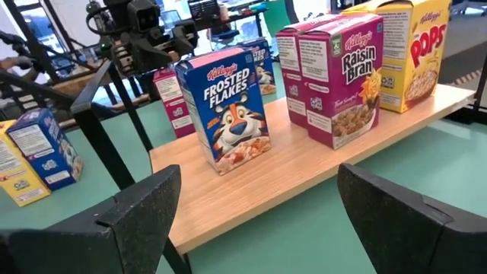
[request] Seen from the wrist camera, is moving the pink Raisin Bran box near (340,46) toward the yellow box near (415,17) a move to the right or to the left?
[reply] right
[request] Would a 24 centimetres forward shift leave the gripper's fingertips beyond the pink Raisin Bran box near (340,46)? Return a boolean.
[reply] true
